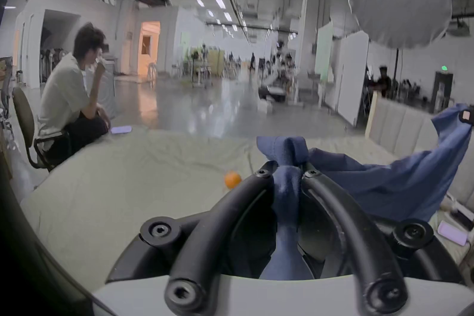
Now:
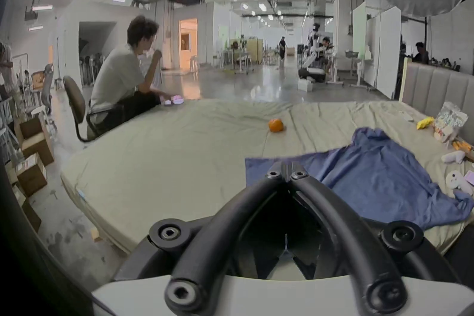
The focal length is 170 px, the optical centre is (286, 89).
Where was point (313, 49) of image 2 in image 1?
[274, 67]
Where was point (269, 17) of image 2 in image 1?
[234, 27]
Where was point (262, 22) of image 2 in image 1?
[226, 31]
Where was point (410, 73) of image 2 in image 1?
[380, 110]
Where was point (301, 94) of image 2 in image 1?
[260, 117]
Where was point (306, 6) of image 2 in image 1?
[271, 20]
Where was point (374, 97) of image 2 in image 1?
[335, 122]
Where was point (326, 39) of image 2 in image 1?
[288, 57]
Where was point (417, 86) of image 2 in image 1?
[386, 124]
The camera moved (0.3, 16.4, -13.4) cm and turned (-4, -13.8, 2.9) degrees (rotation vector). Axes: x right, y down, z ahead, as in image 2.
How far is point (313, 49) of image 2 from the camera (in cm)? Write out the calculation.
Match in image 1: (274, 67)
Lens distortion: small
Corrected for the turn = (274, 67) rotated by (4, 13.8, -2.9) degrees = (314, 54)
Parallax in y = 54 − 49 = 5 px, too small to triangulate
Depth by eye ≈ 423.9 cm
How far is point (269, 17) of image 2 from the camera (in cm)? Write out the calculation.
Match in image 1: (234, 27)
Lens distortion: small
Corrected for the turn = (234, 27) rotated by (4, 13.8, -2.9) degrees = (272, 18)
Parallax in x = 272 − 269 = 3 px, too small to triangulate
Depth by eye ≈ 695.0 cm
